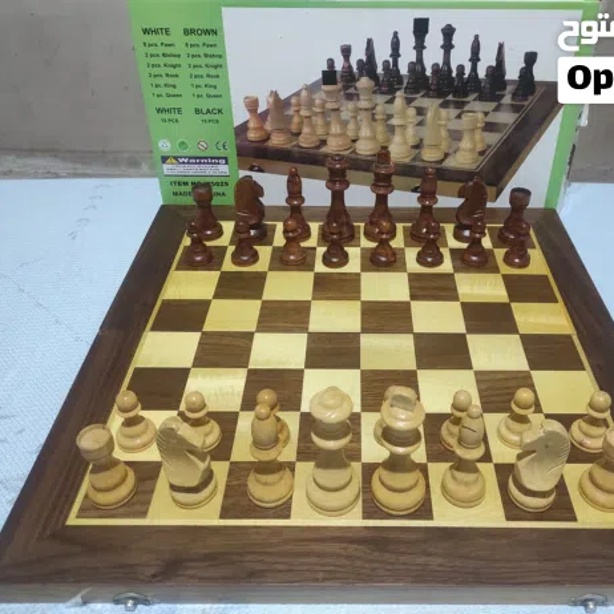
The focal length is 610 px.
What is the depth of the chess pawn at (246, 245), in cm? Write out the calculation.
Edges: (242, 217), (242, 266)
Physical size: about 5.2 cm
Apparent size = 266 - 217 = 49 px
Distance from the camera = focal length * physical size / apparent size = 610 * 5.2 / 49 = 64.7 cm
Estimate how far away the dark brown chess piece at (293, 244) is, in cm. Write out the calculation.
Edges: (293, 219), (288, 266)
Physical size: about 4.9 cm
Apparent size = sqrt((293 - 288)^2 + (266 - 219)^2) = 47 px
Distance from the camera = focal length * physical size / apparent size = 610 * 4.9 / 47 = 63.6 cm
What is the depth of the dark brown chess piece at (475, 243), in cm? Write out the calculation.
Edges: (475, 215), (479, 267)
Physical size: about 5.6 cm
Apparent size = sqrt((479 - 475)^2 + (267 - 215)^2) = 52 px
Distance from the camera = focal length * physical size / apparent size = 610 * 5.6 / 52 = 65.7 cm
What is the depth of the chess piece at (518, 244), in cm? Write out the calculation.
Edges: (522, 221), (524, 268)
Physical size: about 4.3 cm
Apparent size = sqrt((524 - 522)^2 + (268 - 221)^2) = 47 px
Distance from the camera = focal length * physical size / apparent size = 610 * 4.3 / 47 = 55.8 cm
